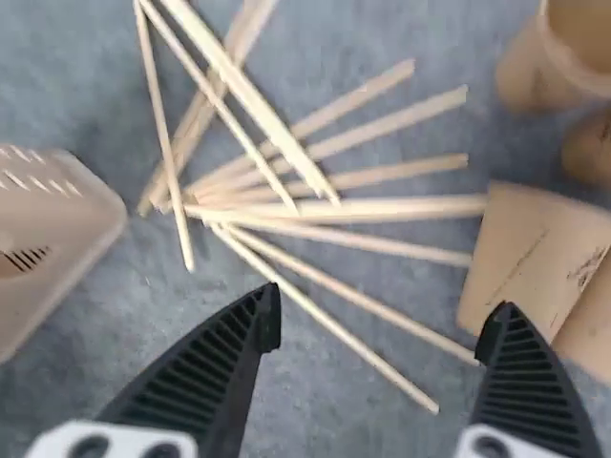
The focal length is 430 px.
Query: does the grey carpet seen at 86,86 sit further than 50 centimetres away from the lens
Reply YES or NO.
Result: NO
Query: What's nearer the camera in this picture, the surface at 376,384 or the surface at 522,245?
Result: the surface at 522,245
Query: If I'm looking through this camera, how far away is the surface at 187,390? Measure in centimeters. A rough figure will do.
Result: 9 centimetres
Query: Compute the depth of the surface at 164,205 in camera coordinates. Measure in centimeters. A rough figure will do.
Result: 29 centimetres
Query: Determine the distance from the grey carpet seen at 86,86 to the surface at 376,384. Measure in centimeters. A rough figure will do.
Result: 27 centimetres
